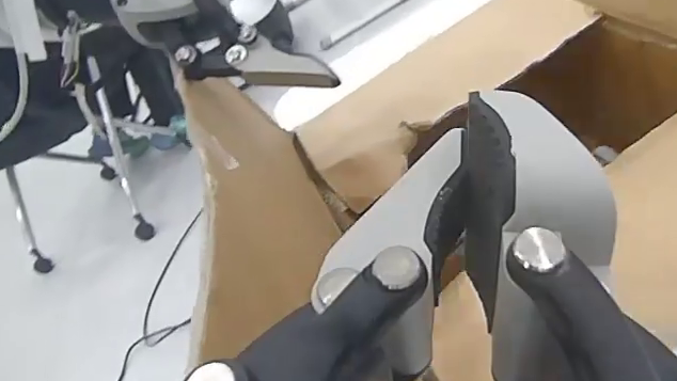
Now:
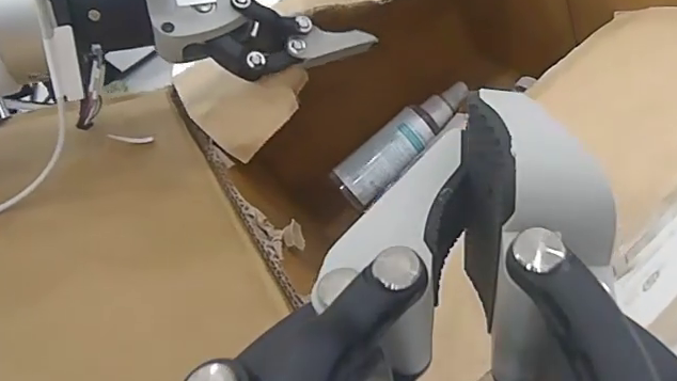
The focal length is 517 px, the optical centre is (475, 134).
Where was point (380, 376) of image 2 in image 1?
on the gripper
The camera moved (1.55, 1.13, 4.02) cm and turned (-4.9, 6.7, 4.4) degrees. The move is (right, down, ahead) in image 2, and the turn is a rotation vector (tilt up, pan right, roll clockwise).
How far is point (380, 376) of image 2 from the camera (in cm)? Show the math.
Match in image 1: it moves with the camera, so can't triangulate
Depth by eye ≈ 8.1 cm
